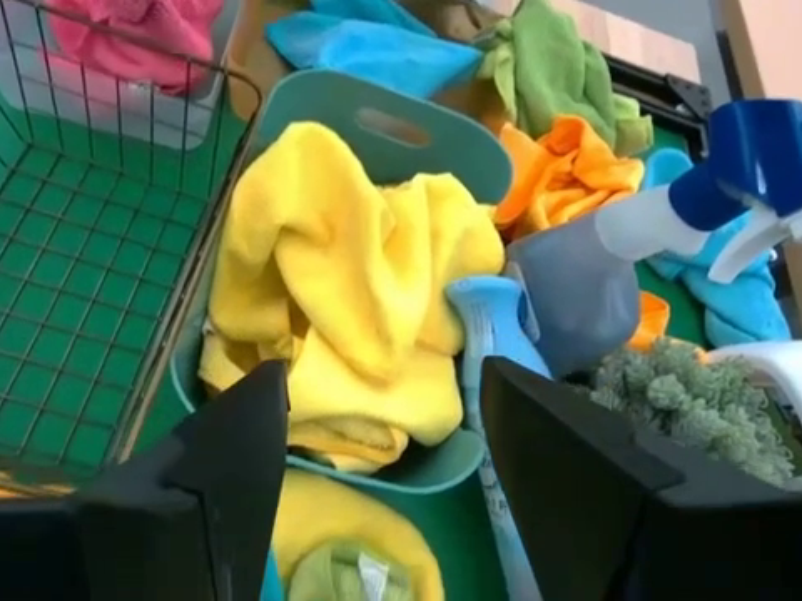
Where, right or left, would the pink towel seen at (139, 60) be in a top-bottom flipped copy of the picture?
Answer:
left
If the photo were mistakenly rotated 180 degrees and then flipped left-to-right, which side of centre would the pink towel seen at (139, 60) be on, right or left?
Answer:
left
